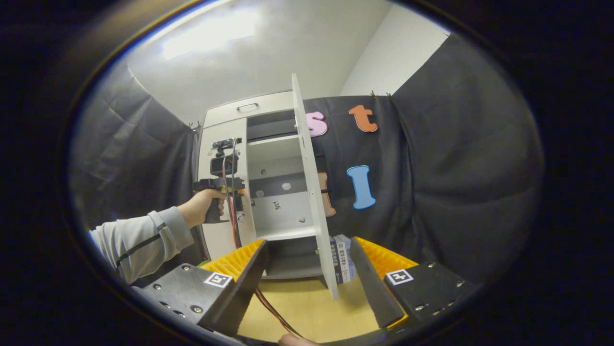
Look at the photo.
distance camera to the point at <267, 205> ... 84 centimetres
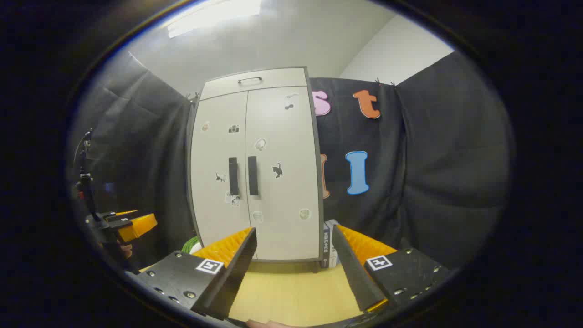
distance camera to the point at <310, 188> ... 49 centimetres
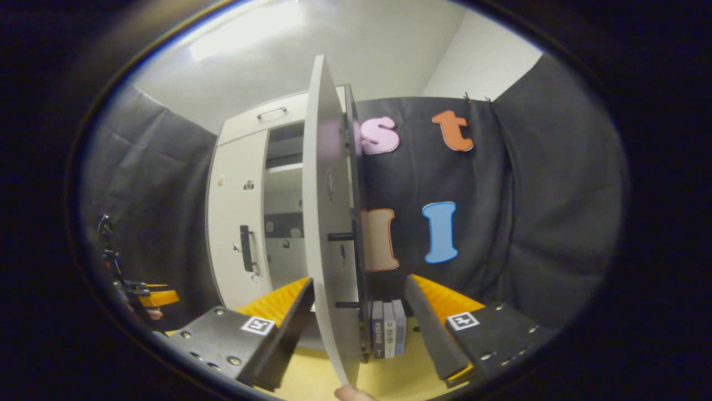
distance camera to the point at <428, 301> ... 10 centimetres
